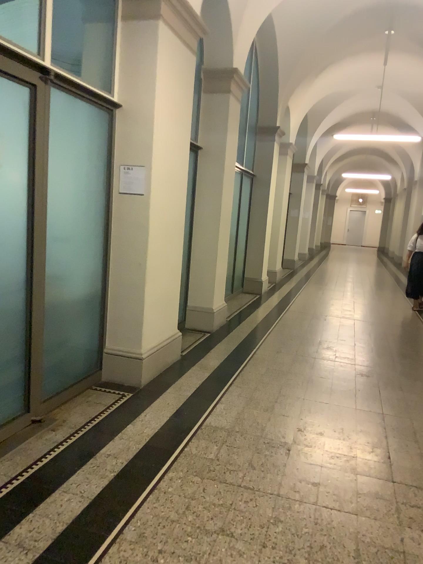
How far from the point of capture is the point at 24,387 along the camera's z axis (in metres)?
2.88

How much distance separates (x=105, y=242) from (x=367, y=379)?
8.69 feet

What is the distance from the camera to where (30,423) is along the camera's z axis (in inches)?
115

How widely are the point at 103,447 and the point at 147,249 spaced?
5.19 feet

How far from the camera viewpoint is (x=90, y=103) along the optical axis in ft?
10.9

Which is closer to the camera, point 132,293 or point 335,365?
point 132,293

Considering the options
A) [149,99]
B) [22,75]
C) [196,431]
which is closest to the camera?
[22,75]

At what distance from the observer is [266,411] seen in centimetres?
345

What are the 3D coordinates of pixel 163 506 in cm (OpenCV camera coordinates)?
(-23, 111, 226)

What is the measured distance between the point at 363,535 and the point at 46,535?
143 centimetres

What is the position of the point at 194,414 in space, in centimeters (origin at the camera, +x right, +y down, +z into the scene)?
(-12, 99, 333)

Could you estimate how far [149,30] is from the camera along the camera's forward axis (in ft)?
11.3

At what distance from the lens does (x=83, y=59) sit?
10.9 feet

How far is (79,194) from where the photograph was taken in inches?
130

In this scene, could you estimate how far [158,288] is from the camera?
3.97 metres

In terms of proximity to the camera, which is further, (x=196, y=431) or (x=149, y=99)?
(x=149, y=99)

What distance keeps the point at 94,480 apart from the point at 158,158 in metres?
2.33

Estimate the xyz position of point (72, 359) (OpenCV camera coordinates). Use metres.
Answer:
(-1.02, 0.62, 3.46)

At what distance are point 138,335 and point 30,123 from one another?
1824 mm

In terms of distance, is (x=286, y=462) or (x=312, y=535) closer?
(x=312, y=535)

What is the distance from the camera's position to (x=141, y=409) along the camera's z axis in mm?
3324

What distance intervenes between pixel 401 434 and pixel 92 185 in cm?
284

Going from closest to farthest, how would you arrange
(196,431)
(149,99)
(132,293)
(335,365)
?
(196,431) → (149,99) → (132,293) → (335,365)
